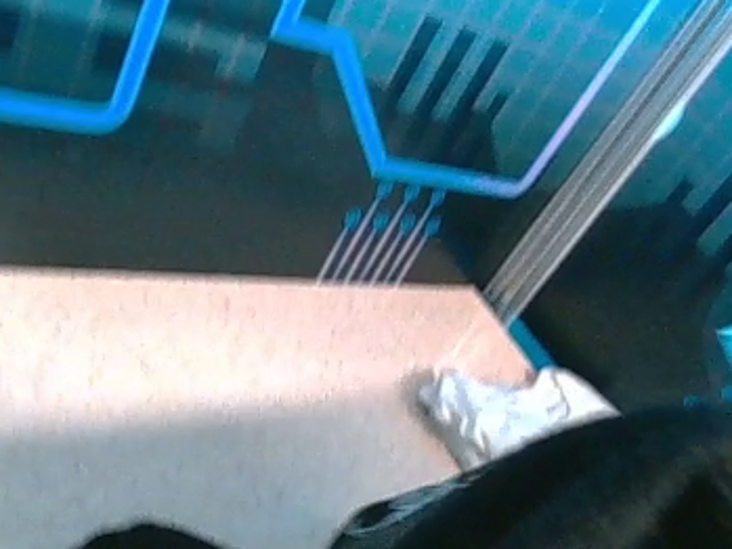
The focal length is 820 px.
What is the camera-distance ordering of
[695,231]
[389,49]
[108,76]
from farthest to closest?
1. [695,231]
2. [389,49]
3. [108,76]

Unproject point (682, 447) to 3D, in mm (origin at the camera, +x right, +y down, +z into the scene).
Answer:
(26, 14, 65)

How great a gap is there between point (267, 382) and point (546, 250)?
42.5 centimetres

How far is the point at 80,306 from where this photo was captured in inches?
26.20

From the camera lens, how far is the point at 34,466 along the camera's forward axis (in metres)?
0.530

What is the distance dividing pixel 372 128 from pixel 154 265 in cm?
23.2

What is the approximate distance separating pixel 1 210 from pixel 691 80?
2.213 ft

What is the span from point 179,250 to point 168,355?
10.8 cm

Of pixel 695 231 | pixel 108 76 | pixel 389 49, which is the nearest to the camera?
pixel 108 76

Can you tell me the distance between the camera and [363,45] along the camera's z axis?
0.681 metres

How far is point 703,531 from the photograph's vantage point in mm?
67

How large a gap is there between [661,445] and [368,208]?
0.759 meters

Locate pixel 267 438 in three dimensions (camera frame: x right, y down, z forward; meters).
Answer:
(-0.080, 0.133, 0.650)

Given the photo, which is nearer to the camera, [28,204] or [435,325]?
[28,204]

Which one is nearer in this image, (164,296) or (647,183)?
(164,296)

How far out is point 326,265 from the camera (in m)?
0.849

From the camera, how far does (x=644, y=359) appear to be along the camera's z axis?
0.895m

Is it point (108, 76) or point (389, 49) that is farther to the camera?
point (389, 49)

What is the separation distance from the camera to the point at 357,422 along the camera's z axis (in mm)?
718

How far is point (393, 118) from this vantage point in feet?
2.465

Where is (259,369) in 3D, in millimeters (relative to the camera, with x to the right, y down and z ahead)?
(-94, 84, 711)

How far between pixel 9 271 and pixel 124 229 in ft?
0.322

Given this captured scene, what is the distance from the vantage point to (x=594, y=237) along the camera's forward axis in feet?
3.127
